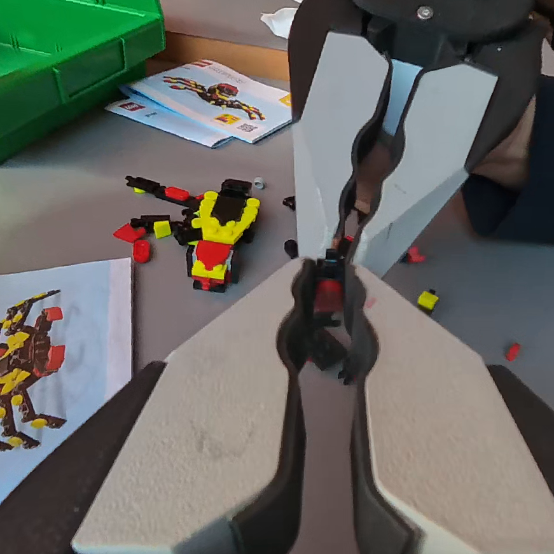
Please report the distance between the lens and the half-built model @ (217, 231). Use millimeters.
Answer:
Around 278 millimeters.
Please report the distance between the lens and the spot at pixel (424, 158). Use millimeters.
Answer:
Around 165 millimeters.
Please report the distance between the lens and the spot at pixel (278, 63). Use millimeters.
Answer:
Around 497 millimeters.
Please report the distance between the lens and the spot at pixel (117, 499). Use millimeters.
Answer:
Around 71 millimeters.
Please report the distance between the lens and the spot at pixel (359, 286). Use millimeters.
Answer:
Around 117 millimeters.
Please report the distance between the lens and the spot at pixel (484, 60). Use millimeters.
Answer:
Around 179 millimeters.
